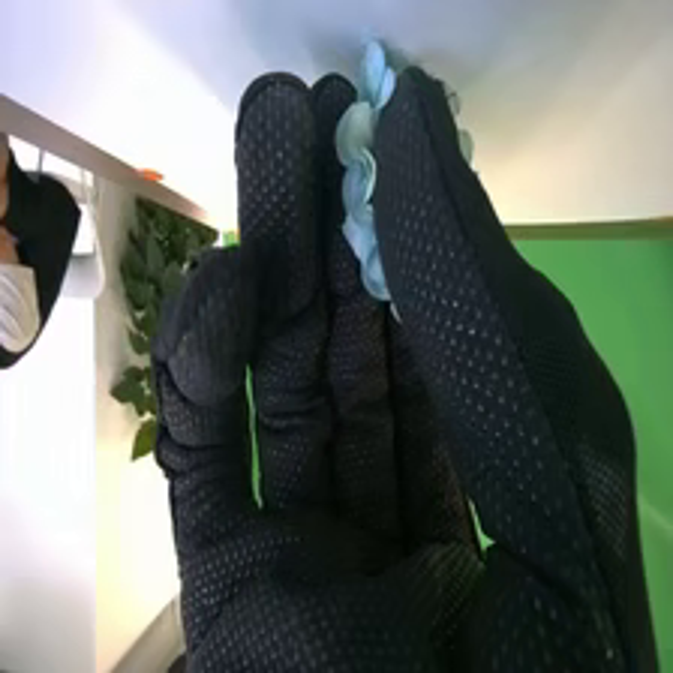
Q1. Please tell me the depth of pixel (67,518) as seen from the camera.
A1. Around 2.55 m

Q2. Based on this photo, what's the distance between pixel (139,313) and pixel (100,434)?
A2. Around 0.57 m

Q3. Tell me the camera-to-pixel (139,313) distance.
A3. Around 2.62 m

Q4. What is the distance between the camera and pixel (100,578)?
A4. Around 2.58 m

